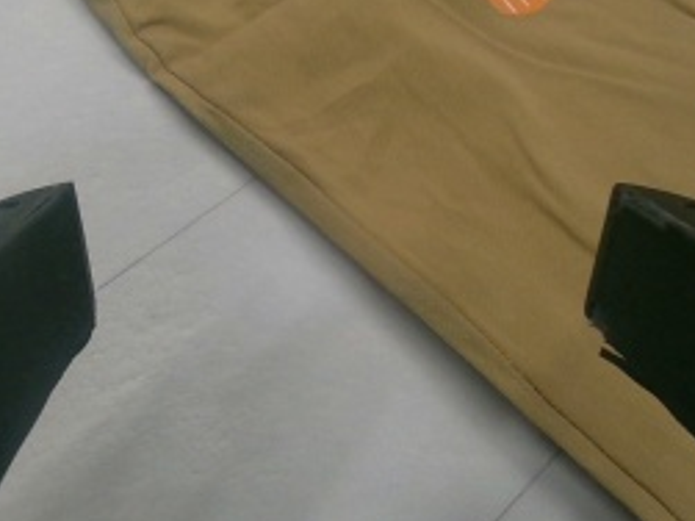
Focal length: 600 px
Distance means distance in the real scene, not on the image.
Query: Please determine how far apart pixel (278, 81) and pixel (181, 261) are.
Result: 0.058 meters
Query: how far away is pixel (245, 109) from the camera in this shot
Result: 0.159 meters
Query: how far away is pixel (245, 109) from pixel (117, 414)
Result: 0.084 meters
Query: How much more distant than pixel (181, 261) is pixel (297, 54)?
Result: 0.029 meters
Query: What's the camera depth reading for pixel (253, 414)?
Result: 0.126 meters
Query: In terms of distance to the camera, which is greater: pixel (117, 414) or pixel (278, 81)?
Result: pixel (278, 81)
